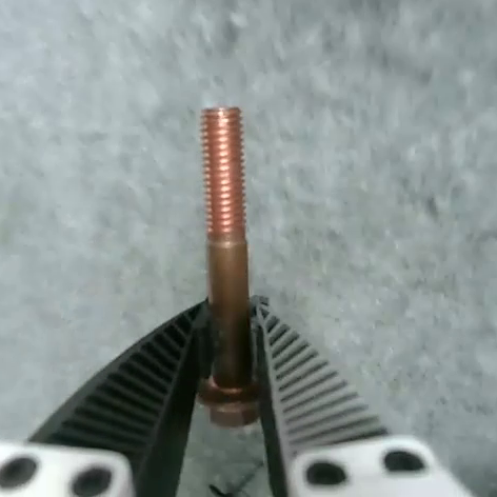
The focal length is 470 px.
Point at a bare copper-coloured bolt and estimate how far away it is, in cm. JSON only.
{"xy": [231, 391], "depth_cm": 12.8}
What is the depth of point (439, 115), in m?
0.159
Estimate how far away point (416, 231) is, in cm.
16.8
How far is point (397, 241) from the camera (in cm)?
17.2
